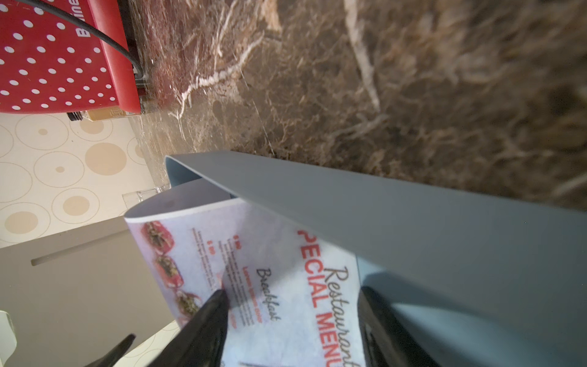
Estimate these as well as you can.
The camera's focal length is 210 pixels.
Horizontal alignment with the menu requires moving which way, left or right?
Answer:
Left
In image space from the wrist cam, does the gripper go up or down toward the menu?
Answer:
Up
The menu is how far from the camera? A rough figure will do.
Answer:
Roughly 4 in
